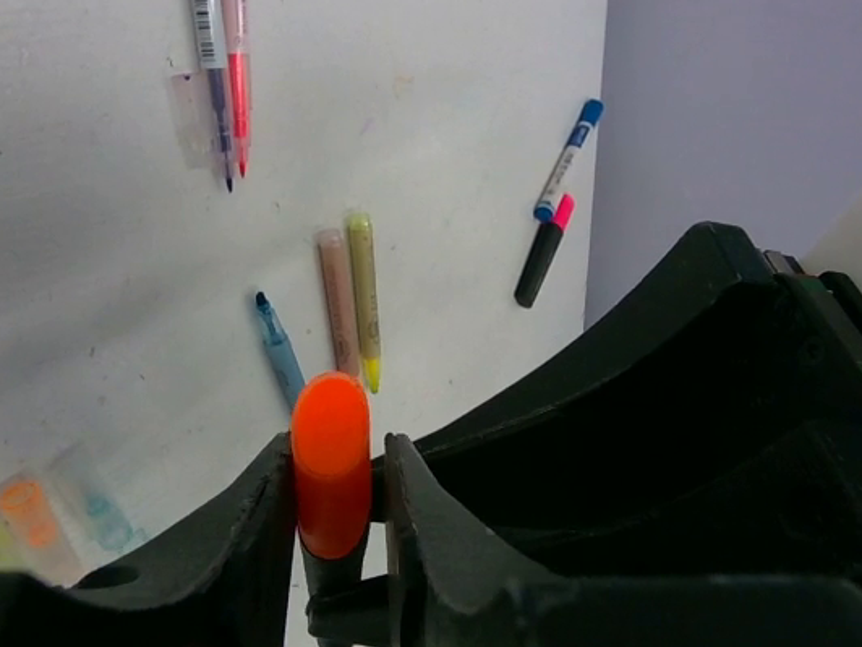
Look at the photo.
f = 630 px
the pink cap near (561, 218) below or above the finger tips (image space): Above.
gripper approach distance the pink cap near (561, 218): 354mm.
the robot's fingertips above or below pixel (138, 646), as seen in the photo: Above.
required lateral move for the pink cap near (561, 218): Right.
